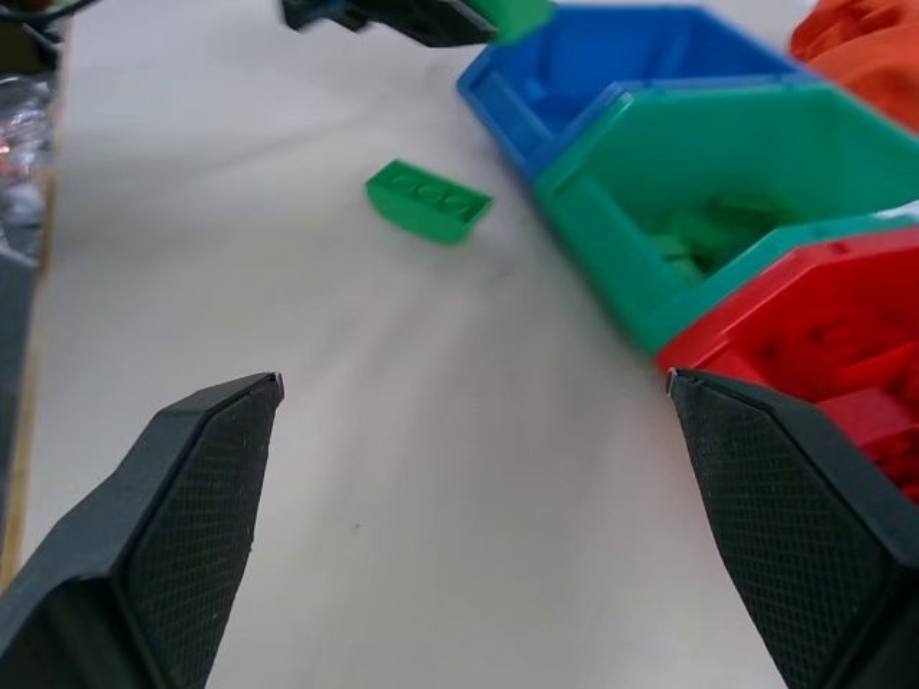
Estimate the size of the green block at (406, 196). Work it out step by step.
Physical size ≈ 5.8 cm
Endpoints: (367, 181), (472, 223)
Apparent size = √((472 - 367)² + (223 - 181)²) = 113 px
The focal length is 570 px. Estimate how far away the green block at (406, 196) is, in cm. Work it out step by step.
Depth = focal length × physical size / apparent size = 570 × 5.8 / 113 = 29.3 cm
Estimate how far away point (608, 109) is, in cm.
27.0
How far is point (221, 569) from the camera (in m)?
0.074
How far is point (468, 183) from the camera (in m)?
0.352
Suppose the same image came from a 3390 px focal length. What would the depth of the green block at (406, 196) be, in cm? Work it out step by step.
Depth = focal length × physical size / apparent size = 3390 × 5.8 / 113 = 174.0 cm
